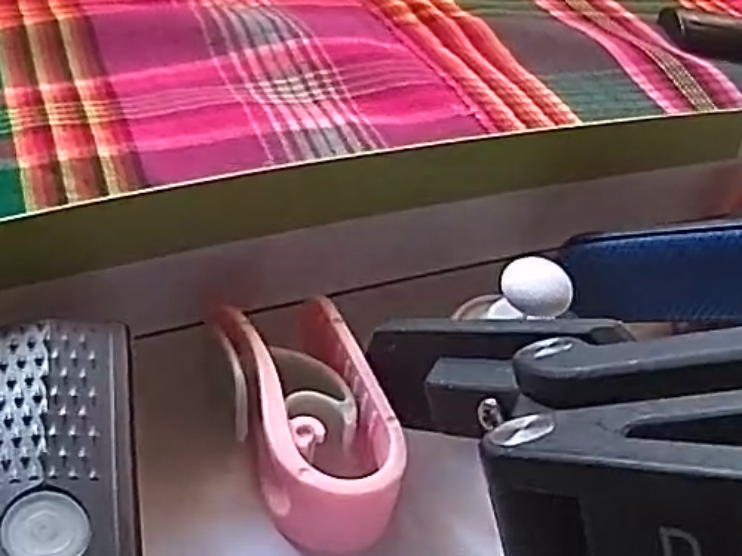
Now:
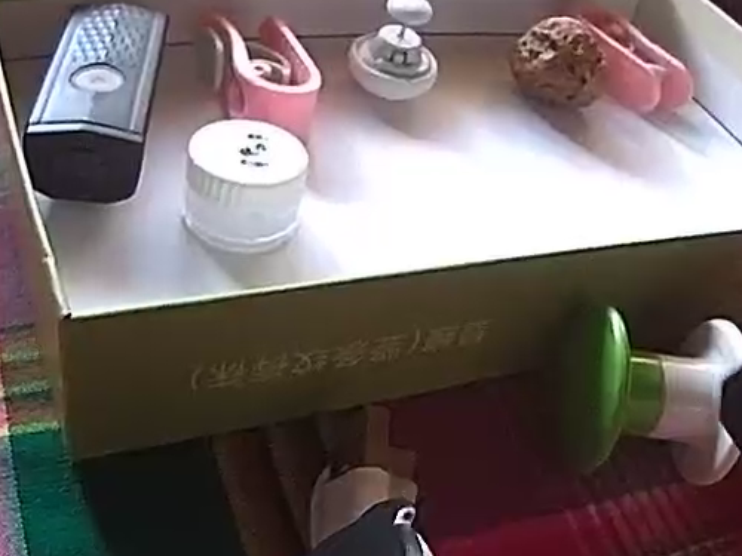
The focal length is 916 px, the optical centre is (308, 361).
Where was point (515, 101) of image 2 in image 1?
hidden
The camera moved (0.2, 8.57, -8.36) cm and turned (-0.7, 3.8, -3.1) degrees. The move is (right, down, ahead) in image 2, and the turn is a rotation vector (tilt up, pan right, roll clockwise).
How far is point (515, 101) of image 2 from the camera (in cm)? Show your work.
Match in image 1: hidden, so can't triangulate
Depth by eye ≈ 27.5 cm
